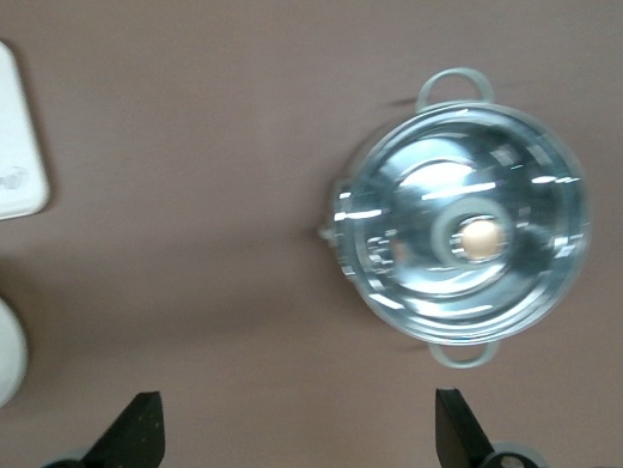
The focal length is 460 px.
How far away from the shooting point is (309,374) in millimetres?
618

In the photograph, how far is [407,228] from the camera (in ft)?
1.744

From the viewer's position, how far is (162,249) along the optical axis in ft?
1.978

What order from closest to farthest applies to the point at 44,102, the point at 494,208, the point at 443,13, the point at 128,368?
the point at 494,208 < the point at 443,13 < the point at 44,102 < the point at 128,368

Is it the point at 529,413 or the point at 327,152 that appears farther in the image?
the point at 529,413

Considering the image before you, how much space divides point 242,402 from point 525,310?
383 mm

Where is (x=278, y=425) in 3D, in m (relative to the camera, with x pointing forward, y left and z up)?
(0.632, 0.045, -0.260)

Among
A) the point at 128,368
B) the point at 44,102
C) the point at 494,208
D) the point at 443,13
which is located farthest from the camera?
the point at 128,368

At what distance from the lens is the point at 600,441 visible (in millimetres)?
608

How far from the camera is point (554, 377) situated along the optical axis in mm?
598

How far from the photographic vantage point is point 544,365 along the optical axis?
1.956 feet

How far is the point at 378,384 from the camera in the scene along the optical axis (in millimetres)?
614

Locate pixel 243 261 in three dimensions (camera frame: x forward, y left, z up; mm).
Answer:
(599, 87, -35)

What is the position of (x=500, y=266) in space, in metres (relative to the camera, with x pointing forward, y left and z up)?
(0.519, -0.216, -0.037)

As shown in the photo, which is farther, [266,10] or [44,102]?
[44,102]

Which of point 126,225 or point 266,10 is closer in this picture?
point 266,10

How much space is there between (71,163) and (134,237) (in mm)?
121

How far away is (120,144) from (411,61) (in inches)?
14.63

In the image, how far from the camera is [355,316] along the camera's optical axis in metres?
0.601

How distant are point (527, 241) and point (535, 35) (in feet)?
0.800

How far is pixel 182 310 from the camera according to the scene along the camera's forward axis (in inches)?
24.21

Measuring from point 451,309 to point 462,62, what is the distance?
29.0cm

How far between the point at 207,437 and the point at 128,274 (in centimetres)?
24.7
